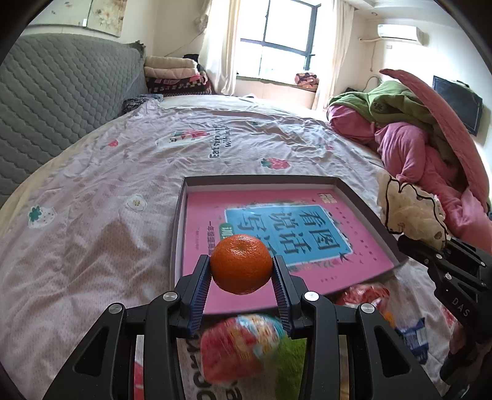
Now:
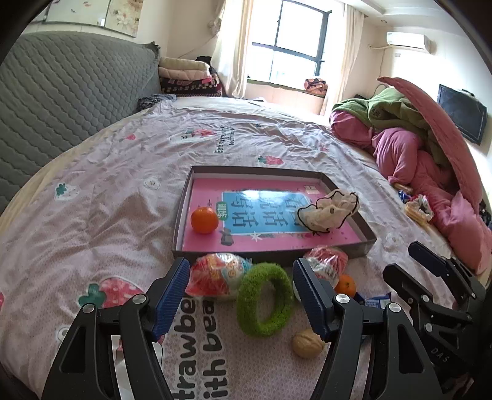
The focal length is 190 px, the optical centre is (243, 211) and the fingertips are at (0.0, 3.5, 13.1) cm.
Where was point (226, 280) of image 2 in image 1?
[260, 359]
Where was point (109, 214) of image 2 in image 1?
[87, 249]
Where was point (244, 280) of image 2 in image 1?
[284, 354]
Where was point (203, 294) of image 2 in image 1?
[229, 380]
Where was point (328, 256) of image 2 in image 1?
[373, 298]
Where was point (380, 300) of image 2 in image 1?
[416, 330]
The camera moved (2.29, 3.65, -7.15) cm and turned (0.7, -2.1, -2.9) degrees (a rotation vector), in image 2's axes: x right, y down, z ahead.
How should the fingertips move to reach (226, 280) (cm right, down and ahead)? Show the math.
Match in image 1: (260, 359)
Lens distortion: too large to triangulate
Depth ≈ 17.0 cm
Right of the camera ≈ -1.6 cm
Down from the camera ≈ 6.5 cm
From the fingertips = (right, down, depth) - fingertips = (-1.6, 6.5, 17.0) - (0.0, 3.5, 13.1) = (-1.6, 3.0, 3.9) cm
If I closed now, would that point be between the fingertips? no
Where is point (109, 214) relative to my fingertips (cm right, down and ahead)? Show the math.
Match in image 1: (87, 249)
Lens distortion: too large to triangulate
Depth ≈ 26.5 cm
Right of the camera ≈ -22.6 cm
Down from the camera ≈ 0.6 cm
From the fingertips = (right, down, depth) - fingertips = (-22.6, 0.6, 26.5) - (0.0, 3.5, 13.1) = (-22.6, -2.9, 13.4) cm
If I closed now, would that point be between the fingertips? no
